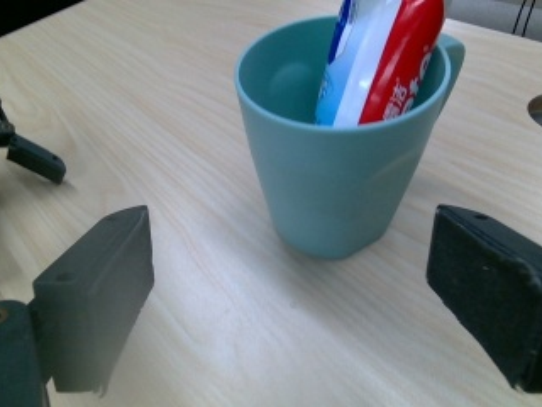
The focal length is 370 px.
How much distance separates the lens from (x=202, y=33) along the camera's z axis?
0.400 metres

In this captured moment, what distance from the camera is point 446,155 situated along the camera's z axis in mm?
253

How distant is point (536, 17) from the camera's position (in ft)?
4.048

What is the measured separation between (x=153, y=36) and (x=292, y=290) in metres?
0.344

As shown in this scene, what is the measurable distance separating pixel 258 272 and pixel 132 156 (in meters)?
0.145

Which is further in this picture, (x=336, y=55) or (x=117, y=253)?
(x=336, y=55)

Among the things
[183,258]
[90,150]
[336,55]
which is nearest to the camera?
[336,55]

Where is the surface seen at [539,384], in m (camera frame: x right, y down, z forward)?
(0.048, 0.032, 0.068)

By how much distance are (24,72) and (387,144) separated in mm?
418

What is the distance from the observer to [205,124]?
0.298m

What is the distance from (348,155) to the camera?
13.4cm

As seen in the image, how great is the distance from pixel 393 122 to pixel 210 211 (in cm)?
14.3

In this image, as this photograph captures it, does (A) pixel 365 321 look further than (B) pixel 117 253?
Yes

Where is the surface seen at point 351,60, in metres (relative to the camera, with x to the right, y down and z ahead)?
(0.035, -0.062, 0.160)

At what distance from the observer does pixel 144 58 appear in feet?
1.239

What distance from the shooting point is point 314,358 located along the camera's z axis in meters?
0.176

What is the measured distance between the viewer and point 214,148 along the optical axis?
0.278 metres

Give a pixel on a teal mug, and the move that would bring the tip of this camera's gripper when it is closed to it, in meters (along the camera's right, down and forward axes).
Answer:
(339, 161), offset (0.021, -0.022, 0.025)
